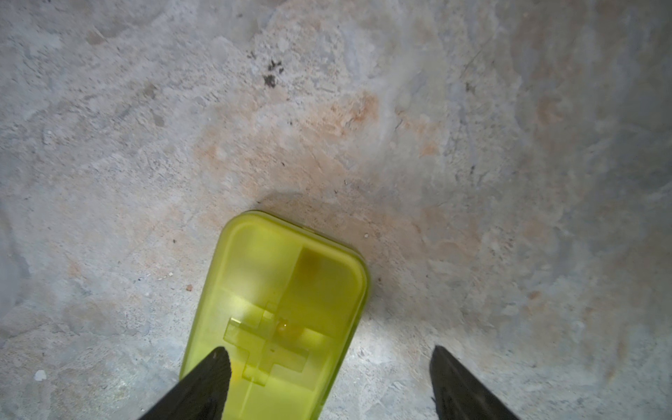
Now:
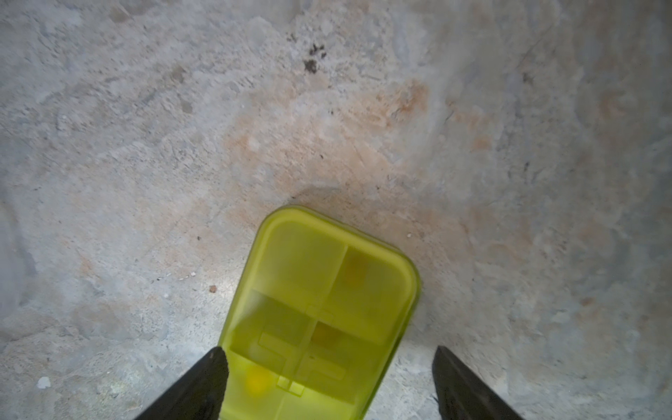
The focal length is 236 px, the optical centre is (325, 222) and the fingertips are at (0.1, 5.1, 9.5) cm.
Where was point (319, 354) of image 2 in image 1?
[280, 346]
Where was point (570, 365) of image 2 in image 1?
[520, 355]
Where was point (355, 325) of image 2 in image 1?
[314, 319]
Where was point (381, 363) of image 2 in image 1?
[338, 354]
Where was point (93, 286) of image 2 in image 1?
[81, 287]
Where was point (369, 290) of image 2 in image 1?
[325, 287]
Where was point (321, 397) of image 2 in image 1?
[283, 385]
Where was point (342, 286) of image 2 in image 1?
[300, 284]
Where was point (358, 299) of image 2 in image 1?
[315, 295]
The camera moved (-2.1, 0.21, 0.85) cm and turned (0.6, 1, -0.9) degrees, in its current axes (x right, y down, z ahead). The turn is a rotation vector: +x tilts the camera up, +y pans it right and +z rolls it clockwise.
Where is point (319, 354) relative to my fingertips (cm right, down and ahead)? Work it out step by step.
Same point in image 1: (280, 346)
Lens distortion: small
Corrected for the turn = (280, 346) rotated by (-0.6, -1, 0.9) degrees = (273, 349)
Parallax in x = 273 - 319 = -46 px
Pixels from centre = 273 - 325 = -52 px
Depth = (focal length * move right - pixels from centre * move ahead) / parallax = (236 * (-2.1) - (-52) * 0.85) / (-46) = (-495.6 - (-44.2)) / (-46) = -451.4 / (-46) = 9.8 cm
Right of the camera ~ -0.2 cm
Down from the camera ~ 5.1 cm
Offset = (right, down, depth) - fingertips = (-0.2, 5.1, 9.8) - (0.1, 5.1, 9.5) = (-0.3, 0.0, 0.3) cm
If I closed now, would that point be between the fingertips? yes
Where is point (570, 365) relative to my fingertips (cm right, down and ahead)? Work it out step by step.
Same point in image 1: (520, 355)
Lens distortion: small
Corrected for the turn = (520, 355) rotated by (-0.6, -1, 0.9) degrees = (512, 359)
Parallax in x = 512 - 570 = -58 px
Pixels from centre = 512 - 325 = 187 px
Depth = (focal length * move right - pixels from centre * move ahead) / parallax = (236 * (-2.1) - 187 * 0.85) / (-58) = (-495.6 - 158.95) / (-58) = -654.55 / (-58) = 11.3 cm
Right of the camera ~ 11.8 cm
Down from the camera ~ 6.4 cm
Offset = (right, down, depth) - fingertips = (11.8, 6.4, 11.3) - (0.1, 5.1, 9.5) = (11.7, 1.3, 1.8) cm
If I closed now, would that point be between the fingertips? no
